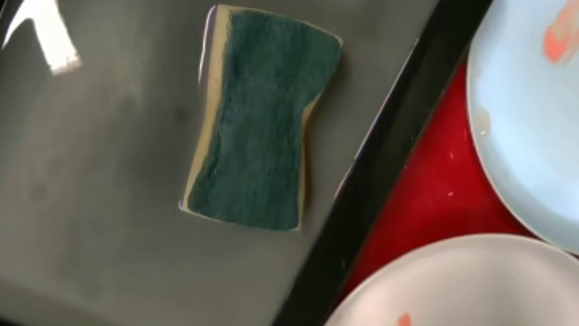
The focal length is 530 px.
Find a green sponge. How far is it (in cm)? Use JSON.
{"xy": [274, 57], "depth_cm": 21.2}
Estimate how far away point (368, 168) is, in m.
0.250
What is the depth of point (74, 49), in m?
0.228
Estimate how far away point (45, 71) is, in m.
0.228
